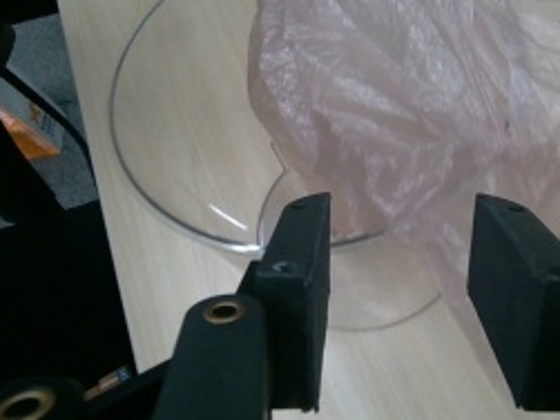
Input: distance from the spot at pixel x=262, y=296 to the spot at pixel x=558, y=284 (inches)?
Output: Somewhere around 1.8 in.
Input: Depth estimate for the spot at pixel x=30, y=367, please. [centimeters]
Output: About 41.1 cm from the camera.
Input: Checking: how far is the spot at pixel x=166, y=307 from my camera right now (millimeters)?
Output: Estimated at 334 mm.
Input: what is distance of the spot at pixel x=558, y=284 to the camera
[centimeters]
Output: Estimated at 6.7 cm.
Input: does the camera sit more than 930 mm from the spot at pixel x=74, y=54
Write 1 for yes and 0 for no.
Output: 0
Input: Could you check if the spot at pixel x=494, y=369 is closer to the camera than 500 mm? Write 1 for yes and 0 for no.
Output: 1
